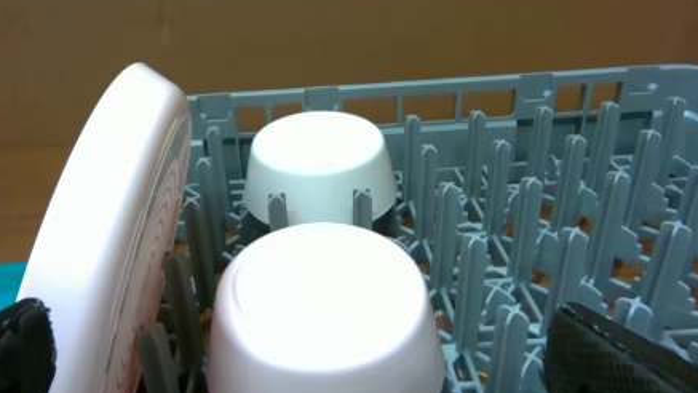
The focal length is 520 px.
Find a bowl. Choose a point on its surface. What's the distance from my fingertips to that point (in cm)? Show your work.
Where the fingertips would meet: pixel (296, 328), depth ≈ 9.5 cm
Bowl: pixel (325, 345), depth ≈ 20.8 cm
Ahead = object depth − fingertip depth = 20.8 − 9.5 = 11.3 cm
Right of the fingertips ≈ 1.1 cm
Down from the fingertips ≈ 4.9 cm
Straight-line distance = √(ahead² + right² + down²) = √(11.3² + 1.1² + 4.9²) = 12.4 cm
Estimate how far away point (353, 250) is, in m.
0.258
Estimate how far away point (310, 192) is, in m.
0.345
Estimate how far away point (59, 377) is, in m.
0.125
